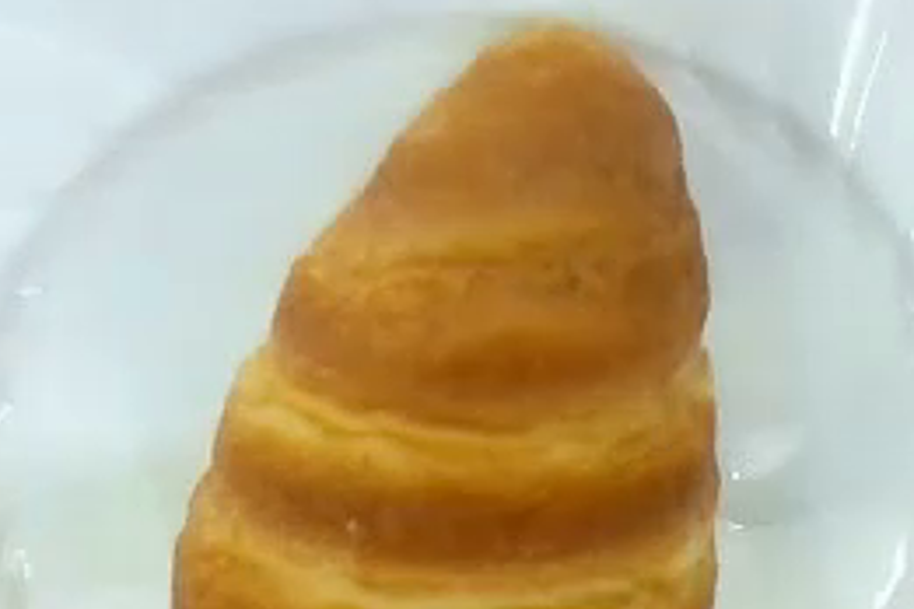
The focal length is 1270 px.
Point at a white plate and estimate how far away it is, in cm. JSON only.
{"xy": [99, 85], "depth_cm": 15.4}
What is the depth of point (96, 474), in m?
0.179
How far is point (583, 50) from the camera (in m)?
0.138
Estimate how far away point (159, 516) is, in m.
0.180
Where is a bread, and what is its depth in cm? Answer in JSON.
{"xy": [449, 558], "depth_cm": 13.7}
